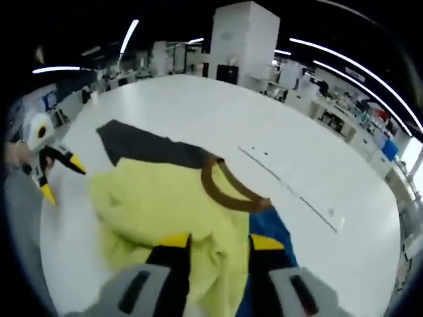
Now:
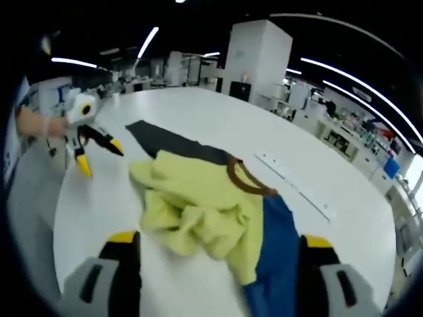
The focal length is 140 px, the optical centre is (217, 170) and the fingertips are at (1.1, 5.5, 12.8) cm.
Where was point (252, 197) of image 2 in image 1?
[234, 214]
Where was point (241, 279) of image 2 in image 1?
out of view
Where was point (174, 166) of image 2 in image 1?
[134, 180]
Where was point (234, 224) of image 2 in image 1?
[206, 265]
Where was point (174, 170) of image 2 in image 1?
[133, 188]
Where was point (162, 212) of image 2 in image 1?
[116, 252]
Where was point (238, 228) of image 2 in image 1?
[210, 271]
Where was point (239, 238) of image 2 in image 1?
[210, 287]
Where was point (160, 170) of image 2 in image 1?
[116, 191]
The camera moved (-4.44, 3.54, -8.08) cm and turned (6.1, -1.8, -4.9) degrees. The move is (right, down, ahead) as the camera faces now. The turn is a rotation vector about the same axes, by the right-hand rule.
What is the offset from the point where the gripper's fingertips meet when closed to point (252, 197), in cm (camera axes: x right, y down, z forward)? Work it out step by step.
In image 1: (234, 214)
Lens distortion: small
Corrected for the turn = (234, 214) rotated by (-6.1, 1.8, 4.9) degrees = (235, 233)
Disparity in y = 233 − 197 = 36 px
Pixels from centre = 233 − 170 = 63 px
Depth = (focal length × move down − pixels from centre × move ahead) ÷ disparity = (140 × 3.54 − 63 × (-8.08)) ÷ 36 = (495.6 − (-509.04)) ÷ 36 = 1004.64 ÷ 36 = 27.9 cm
Right of the camera ≈ 7.3 cm
Down from the camera ≈ 5.6 cm
Offset = (right, down, depth) − fingertips = (7.3, 5.6, 27.9) − (1.1, 5.5, 12.8) = (6.2, 0.1, 15.1) cm
Is that point where the fingertips would close? no
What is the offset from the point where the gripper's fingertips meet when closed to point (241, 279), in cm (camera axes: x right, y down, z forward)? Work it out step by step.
In image 1: out of view, so can't triangulate
Estimated depth ≈ 14.5 cm
Right of the camera ≈ 3.3 cm
Down from the camera ≈ 14.9 cm
Offset = (right, down, depth) − fingertips = (3.3, 14.9, 14.5) − (1.1, 5.5, 12.8) = (2.2, 9.4, 1.7) cm
Is that point where the fingertips would close? no
